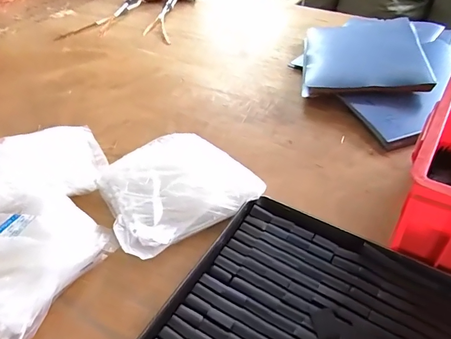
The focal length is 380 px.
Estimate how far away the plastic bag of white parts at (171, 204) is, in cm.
55.6
